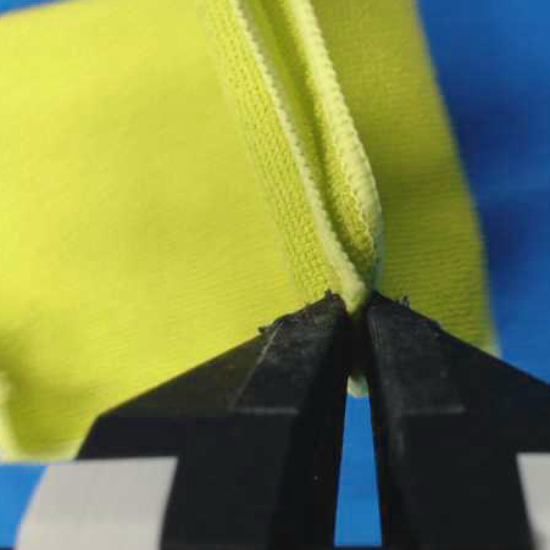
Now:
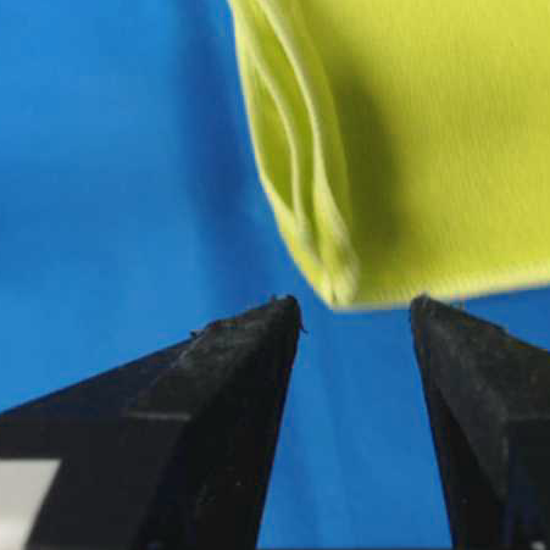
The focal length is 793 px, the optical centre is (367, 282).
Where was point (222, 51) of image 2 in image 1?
out of view
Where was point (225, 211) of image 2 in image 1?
out of view
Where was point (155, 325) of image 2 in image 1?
out of view
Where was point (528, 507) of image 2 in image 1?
on the gripper
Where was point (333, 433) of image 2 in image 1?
out of view
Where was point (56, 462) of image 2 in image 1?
on the gripper
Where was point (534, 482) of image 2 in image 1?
on the gripper
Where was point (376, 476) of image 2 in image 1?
out of view
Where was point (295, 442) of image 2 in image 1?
out of view
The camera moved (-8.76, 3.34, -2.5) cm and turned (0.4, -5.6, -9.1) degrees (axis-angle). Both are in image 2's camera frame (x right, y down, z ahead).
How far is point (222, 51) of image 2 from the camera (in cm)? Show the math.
In image 1: out of view, so can't triangulate
Depth ≈ 30.2 cm
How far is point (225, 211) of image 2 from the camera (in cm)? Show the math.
In image 1: out of view, so can't triangulate
Depth ≈ 29.5 cm
